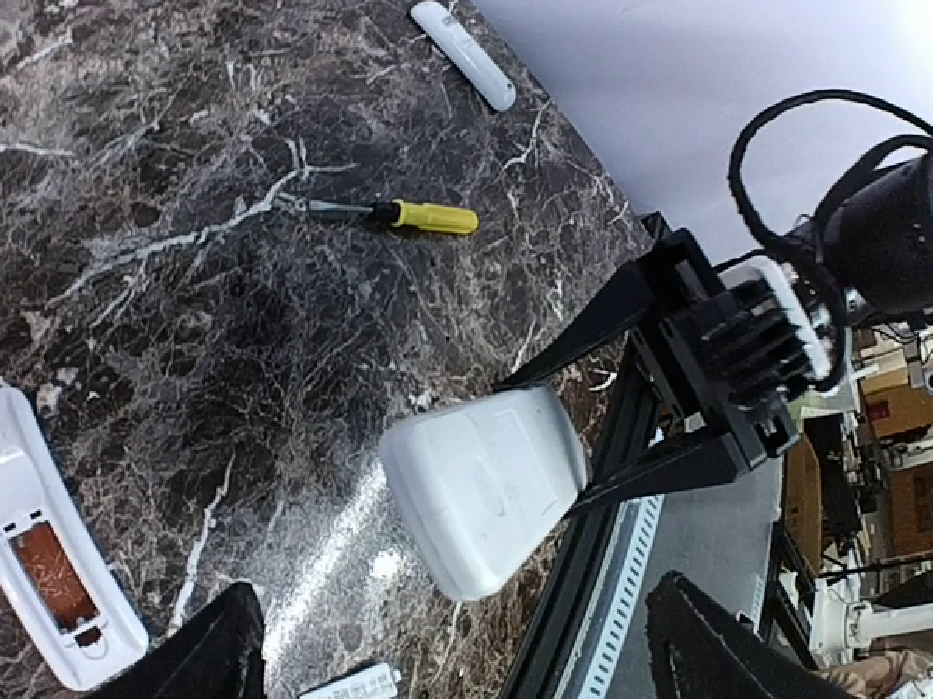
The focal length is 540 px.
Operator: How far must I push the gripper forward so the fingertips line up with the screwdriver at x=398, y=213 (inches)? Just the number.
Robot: 11.7
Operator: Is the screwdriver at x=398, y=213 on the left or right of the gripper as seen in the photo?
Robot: left
